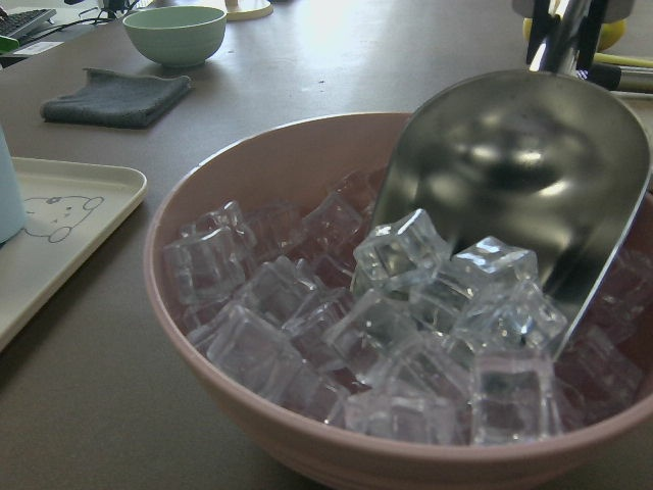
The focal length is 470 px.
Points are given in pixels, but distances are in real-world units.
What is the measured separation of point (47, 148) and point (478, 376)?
45.9 centimetres

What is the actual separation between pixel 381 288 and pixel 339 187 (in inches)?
3.85

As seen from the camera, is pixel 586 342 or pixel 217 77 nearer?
pixel 586 342

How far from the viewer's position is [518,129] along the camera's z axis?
0.662ft

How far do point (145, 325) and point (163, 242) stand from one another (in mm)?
104

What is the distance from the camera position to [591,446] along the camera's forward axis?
0.112m

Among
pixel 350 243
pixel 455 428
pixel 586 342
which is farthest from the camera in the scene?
pixel 350 243

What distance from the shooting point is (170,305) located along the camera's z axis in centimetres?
17.2

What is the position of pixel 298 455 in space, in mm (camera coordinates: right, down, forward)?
(-8, 57, 131)

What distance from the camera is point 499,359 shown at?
146 millimetres

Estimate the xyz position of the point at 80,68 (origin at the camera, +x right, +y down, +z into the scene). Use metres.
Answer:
(-0.334, -0.242, 0.641)

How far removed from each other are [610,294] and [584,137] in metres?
0.064

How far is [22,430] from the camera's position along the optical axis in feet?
0.715

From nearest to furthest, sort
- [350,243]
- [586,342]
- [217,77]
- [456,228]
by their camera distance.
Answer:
[586,342] < [456,228] < [350,243] < [217,77]

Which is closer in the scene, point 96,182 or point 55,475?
point 55,475

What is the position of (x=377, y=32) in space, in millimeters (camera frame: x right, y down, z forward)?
(82, -352, 775)

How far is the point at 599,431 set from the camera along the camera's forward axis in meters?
0.111

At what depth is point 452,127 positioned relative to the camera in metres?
0.209

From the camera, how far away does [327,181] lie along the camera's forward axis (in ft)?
0.868

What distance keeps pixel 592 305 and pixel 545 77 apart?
99mm

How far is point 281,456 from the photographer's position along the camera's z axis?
146 millimetres

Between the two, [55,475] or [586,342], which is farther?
[55,475]

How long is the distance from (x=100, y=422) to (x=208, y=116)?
360 mm
